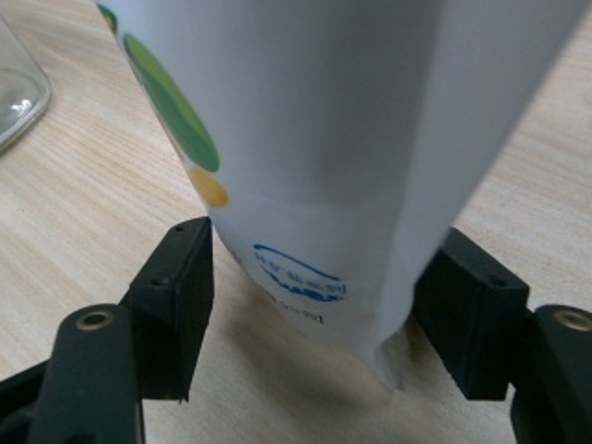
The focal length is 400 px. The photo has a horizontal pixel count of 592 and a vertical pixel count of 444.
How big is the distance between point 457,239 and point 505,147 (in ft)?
0.220

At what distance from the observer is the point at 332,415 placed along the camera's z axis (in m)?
0.098

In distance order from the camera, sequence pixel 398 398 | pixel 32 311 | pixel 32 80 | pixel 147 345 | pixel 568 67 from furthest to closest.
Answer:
pixel 32 80 > pixel 568 67 > pixel 32 311 > pixel 398 398 > pixel 147 345

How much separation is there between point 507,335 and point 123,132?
0.486 ft

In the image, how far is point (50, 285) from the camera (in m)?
0.124

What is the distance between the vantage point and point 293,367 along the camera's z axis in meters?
0.104

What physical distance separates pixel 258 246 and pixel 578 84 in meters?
0.139

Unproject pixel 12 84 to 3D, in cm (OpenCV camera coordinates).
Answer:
(-13.0, -6.3, 17.6)

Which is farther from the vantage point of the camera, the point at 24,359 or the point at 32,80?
the point at 32,80

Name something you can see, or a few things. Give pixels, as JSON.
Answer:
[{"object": "pouch", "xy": [319, 139]}]

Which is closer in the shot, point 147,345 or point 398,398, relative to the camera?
point 147,345

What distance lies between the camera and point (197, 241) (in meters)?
0.084

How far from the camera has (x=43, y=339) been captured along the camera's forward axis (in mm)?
115

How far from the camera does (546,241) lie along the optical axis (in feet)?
0.380

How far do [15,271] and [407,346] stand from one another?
125 mm

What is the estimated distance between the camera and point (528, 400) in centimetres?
6.6

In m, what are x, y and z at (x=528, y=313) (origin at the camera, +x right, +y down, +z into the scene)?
(0.038, 0.015, 0.068)

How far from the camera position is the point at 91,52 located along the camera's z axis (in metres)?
0.190
